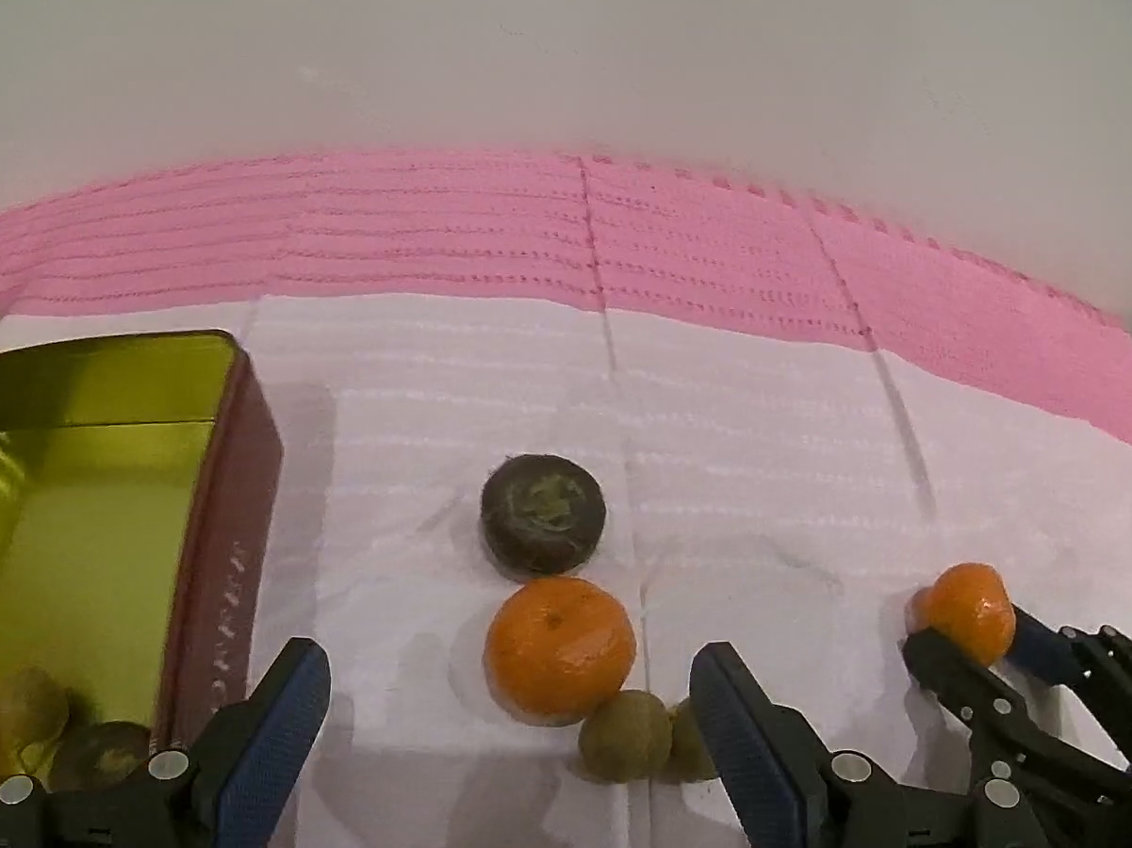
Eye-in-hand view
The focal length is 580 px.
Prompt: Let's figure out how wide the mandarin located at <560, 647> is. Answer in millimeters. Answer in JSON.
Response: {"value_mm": 38}

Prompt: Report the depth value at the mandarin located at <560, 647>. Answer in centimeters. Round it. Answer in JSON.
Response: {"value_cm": 14}

